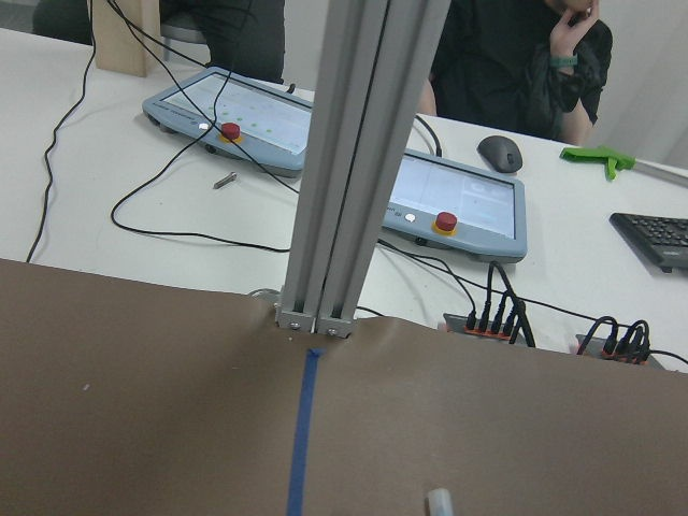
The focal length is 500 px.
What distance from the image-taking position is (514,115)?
49.12 inches

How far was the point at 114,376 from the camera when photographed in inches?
14.82

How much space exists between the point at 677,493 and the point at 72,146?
2.755 feet

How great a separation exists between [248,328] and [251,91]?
0.617m

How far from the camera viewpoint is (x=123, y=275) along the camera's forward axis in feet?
1.924

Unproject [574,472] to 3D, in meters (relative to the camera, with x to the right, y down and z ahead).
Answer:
(0.183, 0.168, 0.394)

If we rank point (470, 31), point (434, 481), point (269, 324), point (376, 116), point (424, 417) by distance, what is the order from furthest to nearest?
point (470, 31), point (269, 324), point (424, 417), point (434, 481), point (376, 116)

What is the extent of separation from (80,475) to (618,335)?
0.609 m

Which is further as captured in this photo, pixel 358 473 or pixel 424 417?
pixel 424 417

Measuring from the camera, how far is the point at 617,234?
33.99 inches

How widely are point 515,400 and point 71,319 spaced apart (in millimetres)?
379

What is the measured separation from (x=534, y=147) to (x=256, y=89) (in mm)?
585

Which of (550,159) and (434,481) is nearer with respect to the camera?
(434,481)

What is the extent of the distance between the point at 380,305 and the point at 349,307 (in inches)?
8.73

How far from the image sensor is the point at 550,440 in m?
0.412

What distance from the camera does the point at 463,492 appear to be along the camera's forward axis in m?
0.364

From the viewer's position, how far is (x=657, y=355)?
25.99 inches

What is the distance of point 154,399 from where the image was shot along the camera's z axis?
0.369 metres

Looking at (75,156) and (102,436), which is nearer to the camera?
(102,436)

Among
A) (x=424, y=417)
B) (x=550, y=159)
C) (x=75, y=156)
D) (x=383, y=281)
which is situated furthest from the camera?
(x=550, y=159)

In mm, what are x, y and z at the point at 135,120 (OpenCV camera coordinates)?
(-346, -232, 830)

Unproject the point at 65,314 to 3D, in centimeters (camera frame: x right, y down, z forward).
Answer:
(-22.8, 4.4, 40.7)

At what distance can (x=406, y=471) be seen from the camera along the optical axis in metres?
0.368
